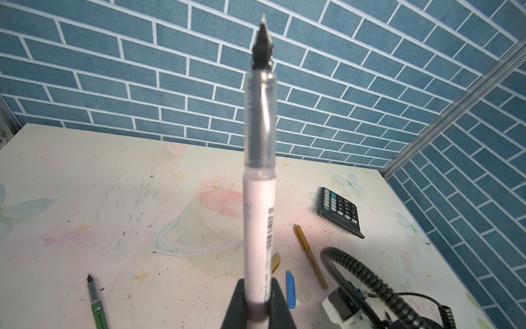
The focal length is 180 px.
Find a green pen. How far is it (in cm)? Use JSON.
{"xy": [96, 304], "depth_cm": 26.8}
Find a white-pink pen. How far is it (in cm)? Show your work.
Location: (259, 199)
Edges: (243, 172), (275, 173)
Size in the image = sqrt((275 - 243)**2 + (173 - 172)**2) = 32 px
Actual size ~ 1.1 cm
Distance from the camera = focal length * actual size / size in the image = 180 * 1.1 / 32 = 6.2 cm
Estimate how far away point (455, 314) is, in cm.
45.9
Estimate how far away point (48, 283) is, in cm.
27.1
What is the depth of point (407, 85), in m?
0.53
